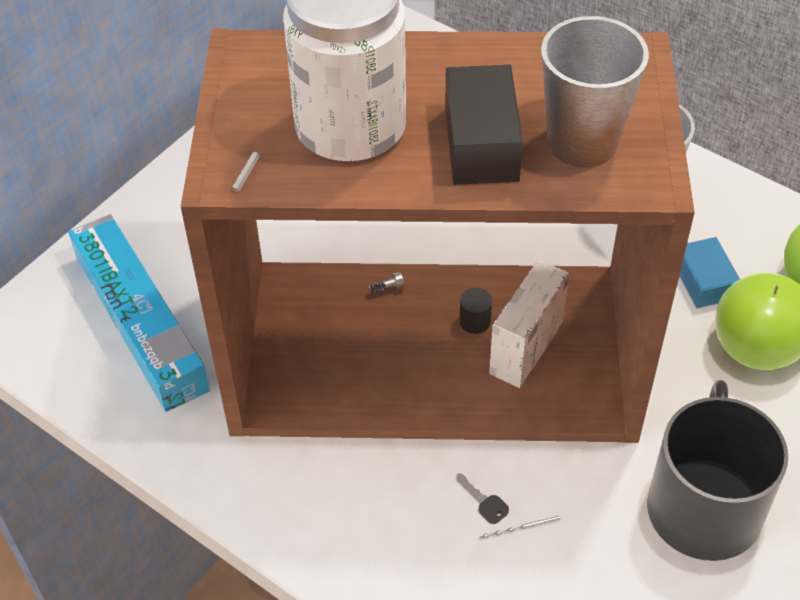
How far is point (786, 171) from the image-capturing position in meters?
1.45

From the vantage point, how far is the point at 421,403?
109.1 cm

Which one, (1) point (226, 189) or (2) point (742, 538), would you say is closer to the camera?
(1) point (226, 189)

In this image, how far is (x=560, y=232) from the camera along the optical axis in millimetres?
1220

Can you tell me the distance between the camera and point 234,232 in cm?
102.0

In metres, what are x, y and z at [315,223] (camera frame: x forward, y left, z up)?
(1.231, 0.079, 0.071)

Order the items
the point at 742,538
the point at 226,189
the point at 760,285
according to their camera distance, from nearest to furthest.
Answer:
1. the point at 226,189
2. the point at 742,538
3. the point at 760,285

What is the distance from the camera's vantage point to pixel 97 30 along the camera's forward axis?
1173 mm

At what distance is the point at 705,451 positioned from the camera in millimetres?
1053

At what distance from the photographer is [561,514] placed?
1039mm

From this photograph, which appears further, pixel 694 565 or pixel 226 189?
pixel 694 565

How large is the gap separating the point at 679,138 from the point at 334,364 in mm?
367

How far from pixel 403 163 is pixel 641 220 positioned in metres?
0.16

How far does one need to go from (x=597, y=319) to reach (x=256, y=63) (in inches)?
15.08

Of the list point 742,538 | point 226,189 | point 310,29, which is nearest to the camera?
point 310,29

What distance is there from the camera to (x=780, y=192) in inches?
49.12

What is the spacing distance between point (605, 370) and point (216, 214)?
1.295ft

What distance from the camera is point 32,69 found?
1.13 m

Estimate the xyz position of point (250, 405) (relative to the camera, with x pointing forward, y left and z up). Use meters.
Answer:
(1.092, 0.124, -0.087)

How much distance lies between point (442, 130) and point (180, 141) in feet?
1.52

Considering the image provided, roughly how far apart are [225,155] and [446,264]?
335mm

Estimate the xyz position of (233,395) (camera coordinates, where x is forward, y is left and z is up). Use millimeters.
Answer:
(1040, 131, -75)
